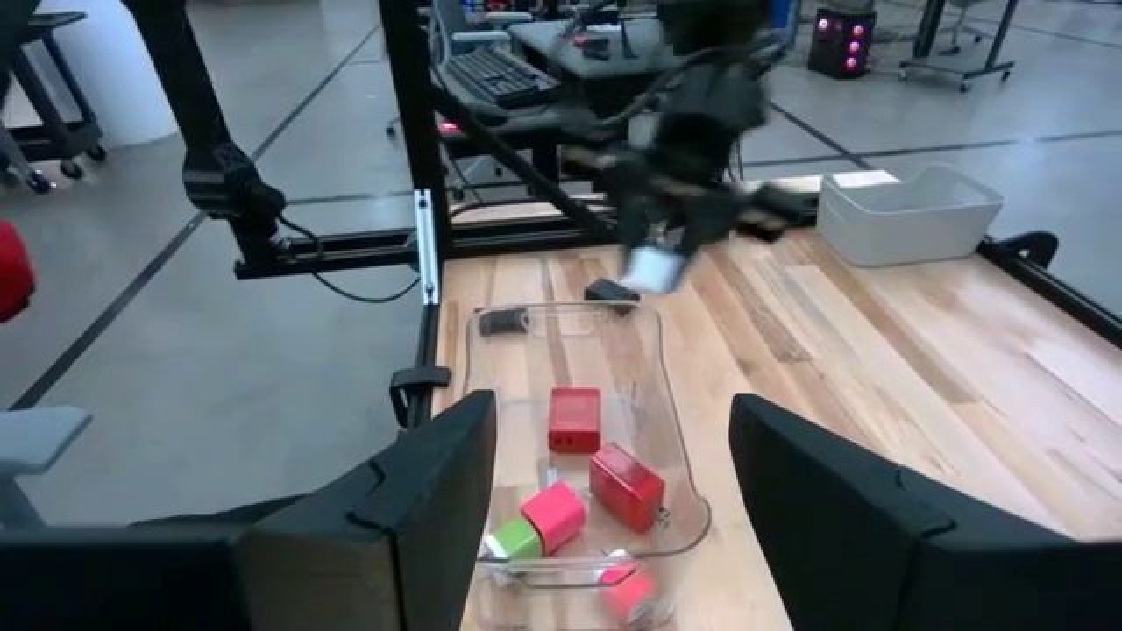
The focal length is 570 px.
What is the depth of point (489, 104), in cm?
115.0
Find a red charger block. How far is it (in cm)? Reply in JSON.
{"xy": [628, 488], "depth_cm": 42.7}
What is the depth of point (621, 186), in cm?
42.0
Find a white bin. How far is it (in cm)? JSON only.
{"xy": [917, 219], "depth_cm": 71.2}
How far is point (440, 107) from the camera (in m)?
0.69
